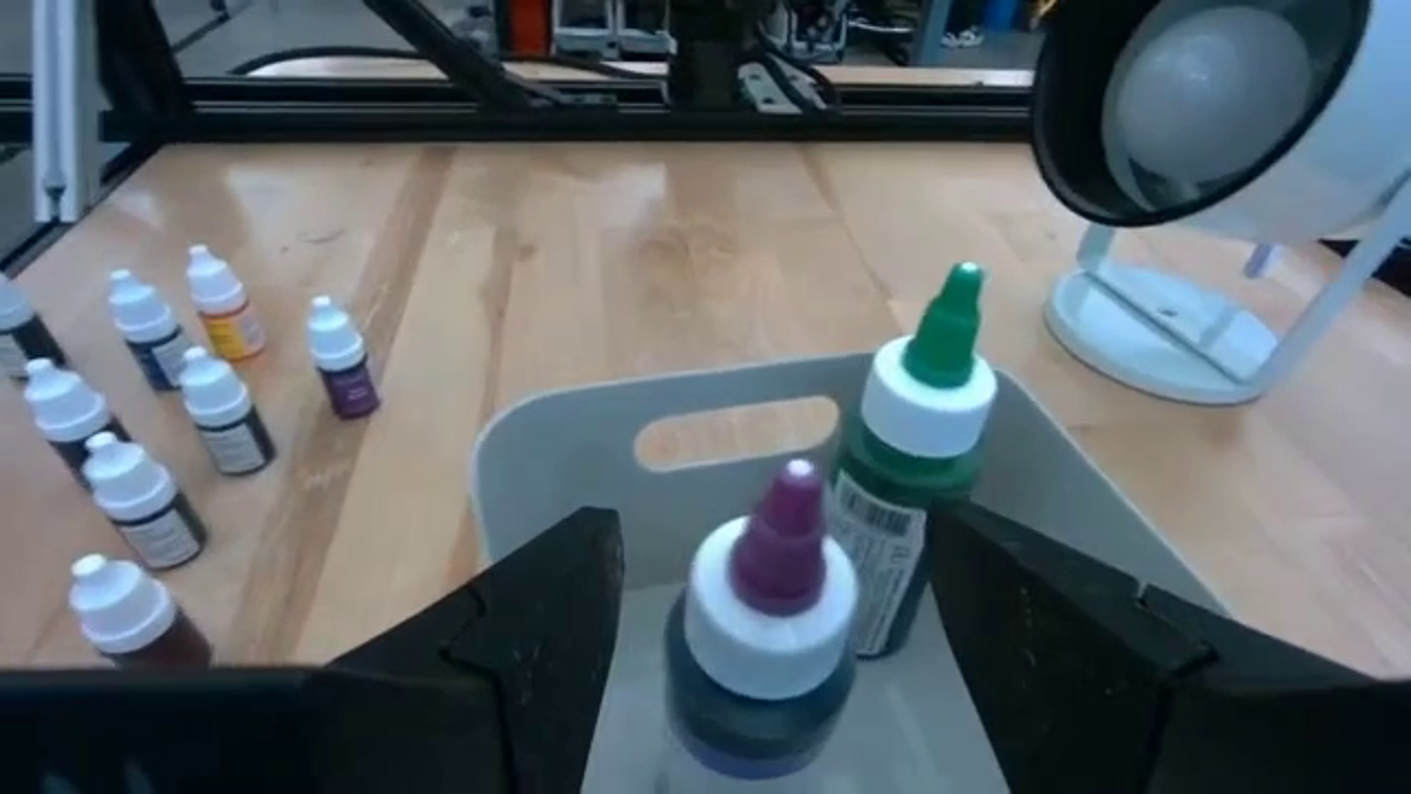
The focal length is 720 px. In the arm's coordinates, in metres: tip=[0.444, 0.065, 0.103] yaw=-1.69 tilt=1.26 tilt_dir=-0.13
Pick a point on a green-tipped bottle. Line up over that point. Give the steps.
Green-tipped bottle: at (909, 459)
Spot straight below the gripper: (779, 522)
Gap right in the picture: about 0.033 m
Gap up in the picture: about 0.040 m
Picture right, in the arm's axes = (cos(yaw), sin(yaw)) = (cos(-1.69), sin(-1.69)) = (-0.119, -0.993)
Picture up, in the arm's axes = (-sin(yaw), cos(yaw)) = (0.993, -0.119)
Move = gap right * picture right + gap up * picture up = 0.033 * (-0.119, -0.993) + 0.040 * (0.993, -0.119) = (0.036, -0.038) m
Goal = tip + move = (0.444, 0.065) + (0.036, -0.038) = (0.480, 0.027) m
Distance to move = sqrt(0.036^2 + (-0.038)^2) = 0.052 m
Lined up to begin with (within 0.02 m)? 0.052 >= 0.02, so no
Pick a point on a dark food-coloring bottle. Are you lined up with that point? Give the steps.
Dark food-coloring bottle: at (336, 340)
Spot straight below the gripper: (779, 522)
Gap right in the picture: about -0.145 m
Gap up in the picture: about 0.141 m
Picture right, in the arm's axes = (cos(yaw), sin(yaw)) = (cos(-1.69), sin(-1.69)) = (-0.119, -0.993)
Picture up, in the arm's axes = (-sin(yaw), cos(yaw)) = (0.993, -0.119)
Move = gap right * picture right + gap up * picture up = -0.145 * (-0.119, -0.993) + 0.141 * (0.993, -0.119) = (0.157, 0.127) m
Goal = tip + move = (0.444, 0.065) + (0.157, 0.127) = (0.601, 0.192) m
Distance to move = sqrt(0.157^2 + 0.127^2) = 0.202 m
Lined up (within 0.02 m)? 0.202 >= 0.02, so no
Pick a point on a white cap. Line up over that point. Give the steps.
White cap: at (120, 598)
Spot straight below the gripper: (779, 522)
Gap right in the picture: about -0.153 m
Gap up in the picture: about 0.031 m, after correcting for the viewing angle (in raw pixels, the point is below the landing spot)
Picture right, in the arm's axes = (cos(yaw), sin(yaw)) = (cos(-1.69), sin(-1.69)) = (-0.119, -0.993)
Picture up, in the arm's axes = (-sin(yaw), cos(yaw)) = (0.993, -0.119)
Move = gap right * picture right + gap up * picture up = -0.153 * (-0.119, -0.993) + 0.031 * (0.993, -0.119) = (0.049, 0.148) m
Goal = tip + move = (0.444, 0.065) + (0.049, 0.148) = (0.493, 0.213) m
Distance to move = sqrt(0.049^2 + 0.148^2) = 0.156 m
Lined up to begin with (within 0.02 m)? 0.156 >= 0.02, so no
